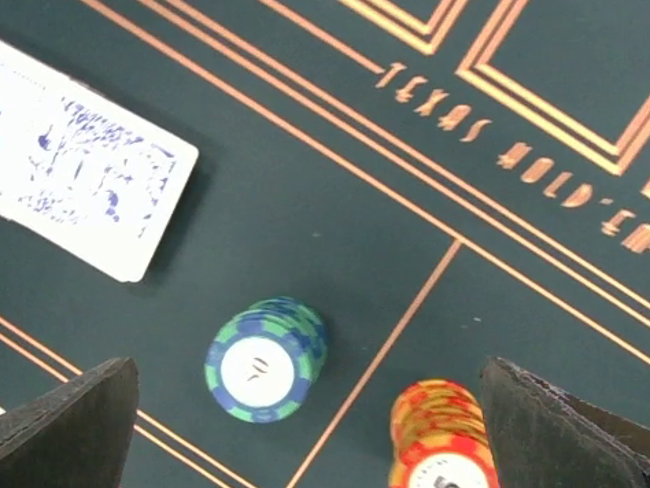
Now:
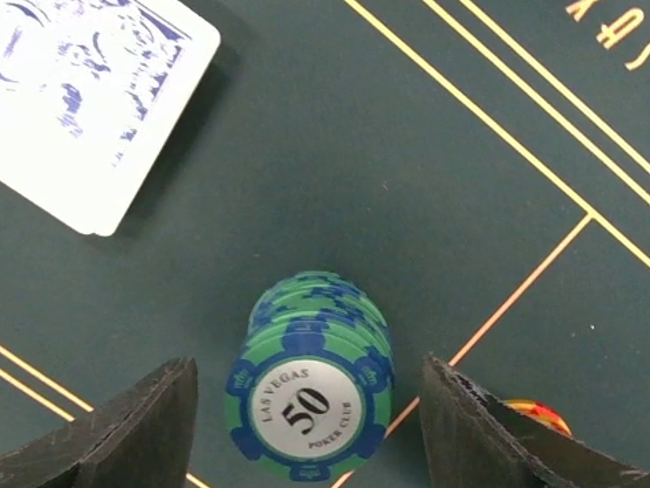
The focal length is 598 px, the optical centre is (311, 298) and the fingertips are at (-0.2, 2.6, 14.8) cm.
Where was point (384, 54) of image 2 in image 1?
[305, 151]
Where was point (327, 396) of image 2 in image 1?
[268, 361]
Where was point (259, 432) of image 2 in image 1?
[230, 389]
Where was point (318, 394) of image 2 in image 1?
[262, 360]
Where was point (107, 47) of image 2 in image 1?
[132, 166]
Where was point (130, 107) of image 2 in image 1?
[147, 199]
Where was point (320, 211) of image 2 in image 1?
[275, 255]
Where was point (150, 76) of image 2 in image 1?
[158, 180]
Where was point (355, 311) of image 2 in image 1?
[289, 310]
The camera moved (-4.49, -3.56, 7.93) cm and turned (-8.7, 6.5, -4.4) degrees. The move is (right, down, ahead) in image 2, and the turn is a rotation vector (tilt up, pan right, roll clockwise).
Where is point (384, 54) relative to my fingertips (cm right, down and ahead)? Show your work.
Match in image 1: (305, 151)
Lens distortion: small
Corrected for the turn = (305, 151) rotated by (8.7, -6.5, 4.4) degrees = (250, 46)
Disparity in x = 250 - 384 = -134 px
Pixels from centre = 250 - 311 = -61 px
Depth = (focal length * move right - pixels from centre * move ahead) / disparity = (598 * (-4.49) - (-61) * 7.93) / (-134) = (-2685.02 - (-483.73)) / (-134) = -2201.29 / (-134) = 16.4 cm
Right of the camera = (x - centre x) * depth / focal length = (384 - 311) * 16.4 / 598 = 2.0 cm
Down from the camera = (y - centre y) * depth / focal length = (54 - 298) * 16.4 / 598 = -6.7 cm
From the fingertips = (right, down, depth) - fingertips = (2.0, -6.7, 16.4) - (-0.2, 2.6, 14.8) = (2.2, -9.3, 1.6) cm
Between the fingers? no
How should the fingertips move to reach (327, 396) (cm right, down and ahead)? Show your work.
Match in image 1: (268, 361)
Lens distortion: small
Corrected for the turn = (268, 361) rotated by (8.7, -6.5, 4.4) degrees = (198, 264)
Disparity in y = 264 - 396 = -132 px
Pixels from centre = 264 - 298 = -34 px
Depth = (focal length * move down - pixels from centre * move ahead) / disparity = (598 * (-3.56) - (-34) * 7.93) / (-132) = (-2128.88 - (-269.62)) / (-132) = -1859.26 / (-132) = 14.1 cm
Right of the camera = (x - centre x) * depth / focal length = (327 - 311) * 14.1 / 598 = 0.4 cm
Down from the camera = (y - centre y) * depth / focal length = (396 - 298) * 14.1 / 598 = 2.3 cm
From the fingertips = (right, down, depth) - fingertips = (0.4, 2.3, 14.1) - (-0.2, 2.6, 14.8) = (0.6, -0.3, -0.7) cm
Between the fingers? yes
